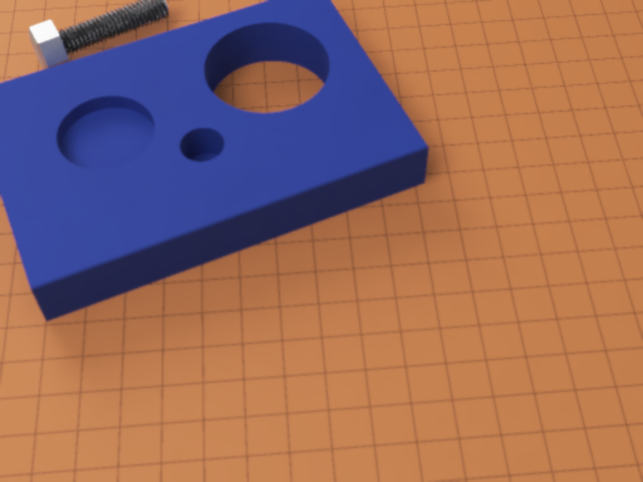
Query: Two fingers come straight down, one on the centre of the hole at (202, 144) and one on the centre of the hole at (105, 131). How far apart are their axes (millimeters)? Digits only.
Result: 32
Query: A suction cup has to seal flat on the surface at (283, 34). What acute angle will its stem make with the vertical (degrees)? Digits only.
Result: 90
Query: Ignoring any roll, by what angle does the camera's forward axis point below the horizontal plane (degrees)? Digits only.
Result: 55
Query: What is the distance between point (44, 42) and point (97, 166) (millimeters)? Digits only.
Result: 60
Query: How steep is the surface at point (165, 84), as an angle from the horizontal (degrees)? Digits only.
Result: 0
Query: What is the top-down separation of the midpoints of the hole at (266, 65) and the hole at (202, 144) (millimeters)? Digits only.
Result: 39
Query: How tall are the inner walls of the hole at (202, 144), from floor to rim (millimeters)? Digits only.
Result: 13
